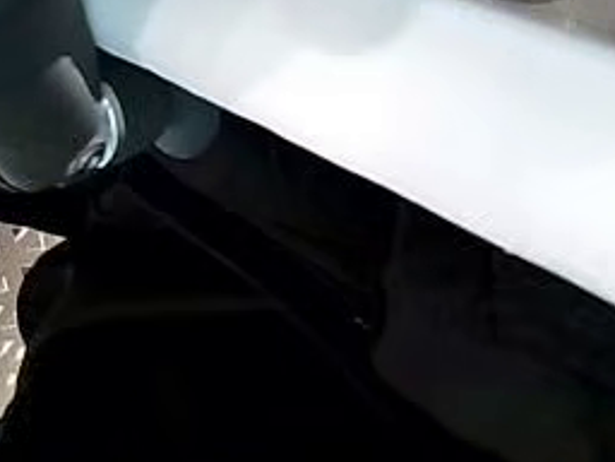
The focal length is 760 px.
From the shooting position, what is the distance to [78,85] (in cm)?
8.4

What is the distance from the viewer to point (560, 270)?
77 millimetres

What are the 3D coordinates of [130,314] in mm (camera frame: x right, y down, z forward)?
(-34, 15, 147)

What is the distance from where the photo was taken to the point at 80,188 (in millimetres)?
148

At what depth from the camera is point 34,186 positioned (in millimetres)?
104

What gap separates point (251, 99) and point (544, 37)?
31 millimetres

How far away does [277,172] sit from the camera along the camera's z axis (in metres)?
0.135

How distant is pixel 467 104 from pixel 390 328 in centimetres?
7.9

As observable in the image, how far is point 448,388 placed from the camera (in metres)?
0.141

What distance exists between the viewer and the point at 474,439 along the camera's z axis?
13.9 cm

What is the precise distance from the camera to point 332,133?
0.263 ft

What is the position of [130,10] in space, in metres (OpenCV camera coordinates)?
(-0.021, -0.025, 0.085)

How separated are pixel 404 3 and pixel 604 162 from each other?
24 mm

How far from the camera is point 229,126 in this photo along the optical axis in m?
0.132

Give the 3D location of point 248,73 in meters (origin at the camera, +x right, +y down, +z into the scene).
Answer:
(-0.006, -0.017, 0.081)
